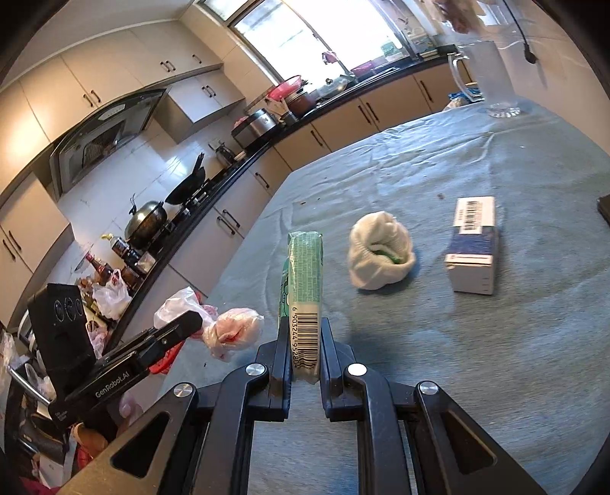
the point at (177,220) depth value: 132 cm
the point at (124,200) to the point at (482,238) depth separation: 104 cm
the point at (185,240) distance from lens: 98 cm
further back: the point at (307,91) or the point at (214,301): the point at (307,91)
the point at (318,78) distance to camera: 153 cm
